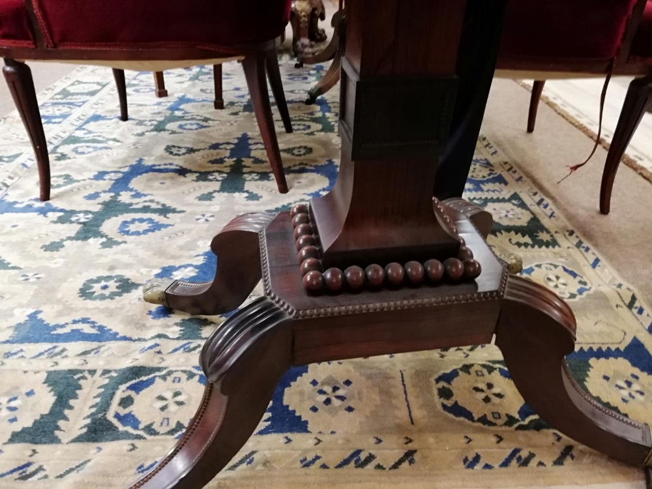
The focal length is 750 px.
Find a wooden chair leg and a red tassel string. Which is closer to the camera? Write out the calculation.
Wooden chair leg: pixel (264, 114), depth ≈ 193.2 cm
Red tassel string: pixel (599, 124), depth ≈ 166.5 cm
Comparison: 166.5 < 193.2
Closer: red tassel string
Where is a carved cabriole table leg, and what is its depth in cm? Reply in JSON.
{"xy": [226, 274], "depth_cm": 145.0}
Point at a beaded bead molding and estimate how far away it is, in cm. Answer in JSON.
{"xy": [374, 270], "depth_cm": 115.3}
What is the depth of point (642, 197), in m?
2.042
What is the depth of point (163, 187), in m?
2.057
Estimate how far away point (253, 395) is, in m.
1.155
